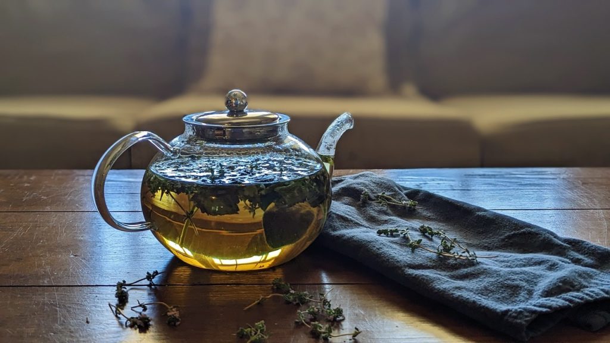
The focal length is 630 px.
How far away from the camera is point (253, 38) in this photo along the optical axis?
82.1 inches

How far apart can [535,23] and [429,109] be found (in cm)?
56

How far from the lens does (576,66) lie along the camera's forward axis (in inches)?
83.6

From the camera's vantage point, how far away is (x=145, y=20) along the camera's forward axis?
6.87 ft

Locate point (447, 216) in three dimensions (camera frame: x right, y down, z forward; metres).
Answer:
(0.18, 0.06, 0.79)

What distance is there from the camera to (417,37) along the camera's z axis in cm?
216

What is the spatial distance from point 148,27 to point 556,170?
57.3 inches

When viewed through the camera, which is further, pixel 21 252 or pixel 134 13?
pixel 134 13

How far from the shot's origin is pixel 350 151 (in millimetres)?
1804

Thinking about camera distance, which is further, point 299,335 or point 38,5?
point 38,5

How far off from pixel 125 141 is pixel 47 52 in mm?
1633

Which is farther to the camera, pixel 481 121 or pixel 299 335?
pixel 481 121

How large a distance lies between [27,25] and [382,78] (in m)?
1.18

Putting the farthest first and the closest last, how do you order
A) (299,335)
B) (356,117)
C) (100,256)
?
(356,117) → (100,256) → (299,335)

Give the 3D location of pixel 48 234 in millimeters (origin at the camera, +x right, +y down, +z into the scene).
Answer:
(-310, 77, 761)

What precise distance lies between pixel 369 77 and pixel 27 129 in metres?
1.07

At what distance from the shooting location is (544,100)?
206cm

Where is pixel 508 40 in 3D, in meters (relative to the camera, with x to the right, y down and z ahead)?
(0.68, -0.44, 2.12)

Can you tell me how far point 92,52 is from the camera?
6.76ft

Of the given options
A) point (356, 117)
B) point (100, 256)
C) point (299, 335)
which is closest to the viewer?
point (299, 335)

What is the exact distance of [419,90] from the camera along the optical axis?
2.12 m

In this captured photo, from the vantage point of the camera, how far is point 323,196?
0.63 metres

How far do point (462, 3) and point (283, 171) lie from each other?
170cm
